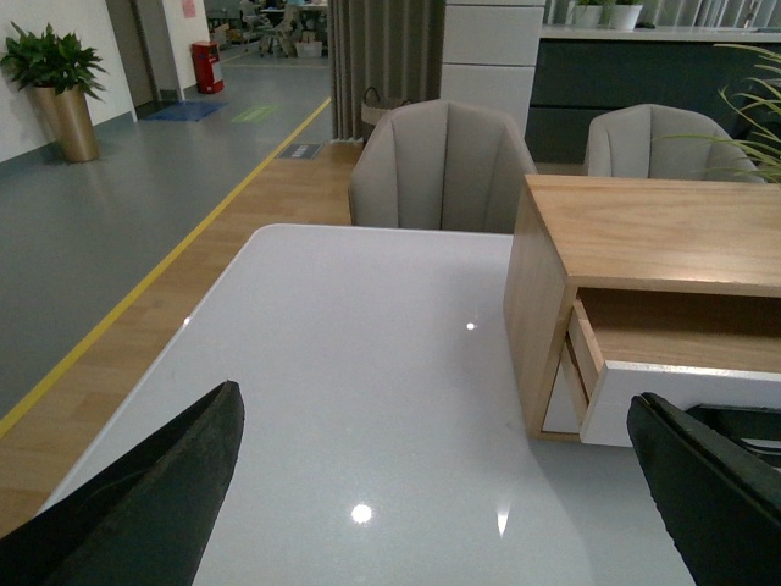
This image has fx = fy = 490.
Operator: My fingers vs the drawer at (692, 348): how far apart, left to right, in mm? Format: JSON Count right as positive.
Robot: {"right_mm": 271}
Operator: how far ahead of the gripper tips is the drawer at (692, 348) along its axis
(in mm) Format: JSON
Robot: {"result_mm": 286}
